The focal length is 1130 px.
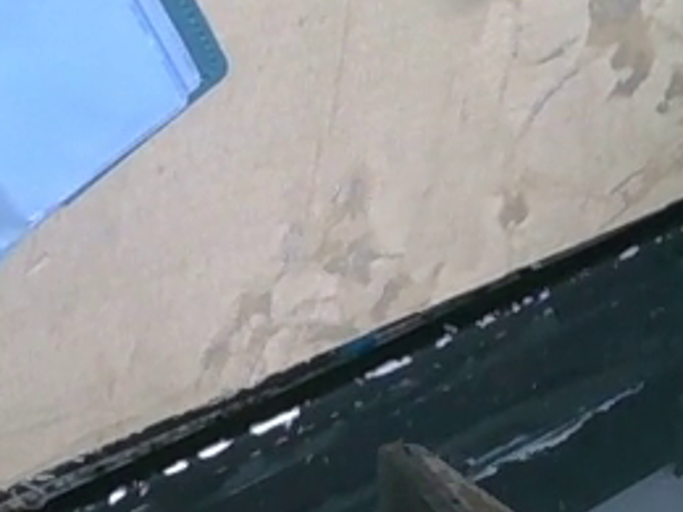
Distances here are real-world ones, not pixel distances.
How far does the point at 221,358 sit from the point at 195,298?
0.081ft

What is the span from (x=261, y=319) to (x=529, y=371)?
128 millimetres

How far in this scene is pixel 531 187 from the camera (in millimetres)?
400

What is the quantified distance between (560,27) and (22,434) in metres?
0.214

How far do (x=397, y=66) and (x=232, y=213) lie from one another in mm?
67

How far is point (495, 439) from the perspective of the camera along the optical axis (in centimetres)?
43.3

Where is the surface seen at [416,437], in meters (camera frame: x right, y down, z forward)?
(0.025, 0.064, 0.405)

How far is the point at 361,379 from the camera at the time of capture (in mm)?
380

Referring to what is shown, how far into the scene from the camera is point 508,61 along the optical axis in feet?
1.216

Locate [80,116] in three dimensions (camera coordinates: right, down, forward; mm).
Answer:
(-65, -34, 272)

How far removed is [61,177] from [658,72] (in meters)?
0.235

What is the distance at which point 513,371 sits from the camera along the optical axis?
425 mm

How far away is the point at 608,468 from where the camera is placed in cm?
48.1

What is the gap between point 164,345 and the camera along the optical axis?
32.7cm

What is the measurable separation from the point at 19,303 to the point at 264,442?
0.337 ft

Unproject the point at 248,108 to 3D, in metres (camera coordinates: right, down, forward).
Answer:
(-0.027, -0.041, 0.315)

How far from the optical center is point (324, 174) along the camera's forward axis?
0.341 m

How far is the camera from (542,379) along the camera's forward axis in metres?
0.437
